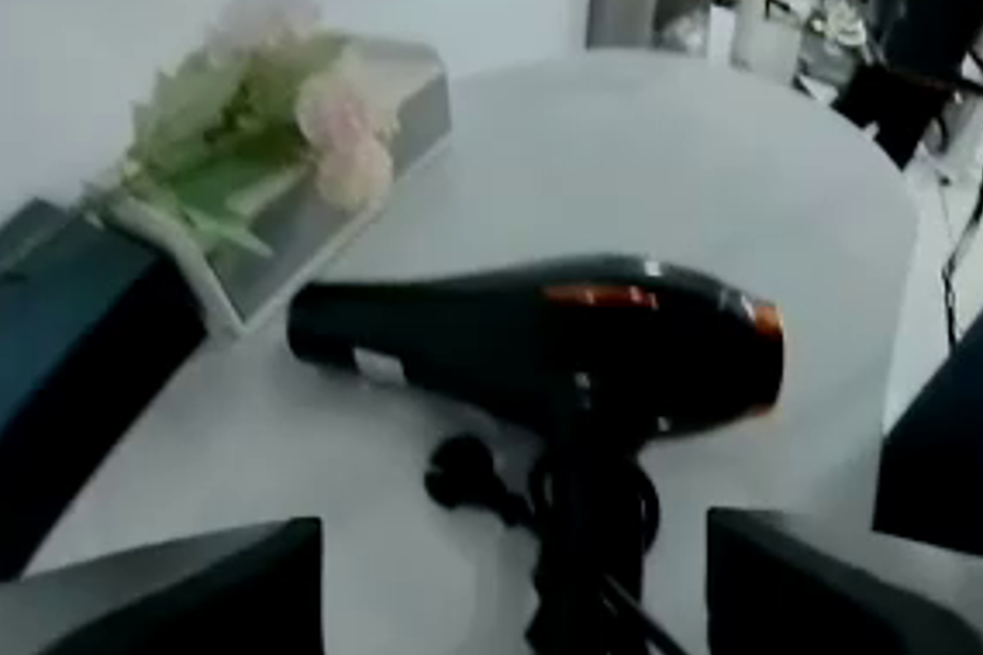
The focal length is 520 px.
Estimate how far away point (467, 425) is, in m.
0.266
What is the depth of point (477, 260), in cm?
36.2
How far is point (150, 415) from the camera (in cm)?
25.9
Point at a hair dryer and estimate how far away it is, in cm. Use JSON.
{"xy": [629, 349], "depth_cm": 21.8}
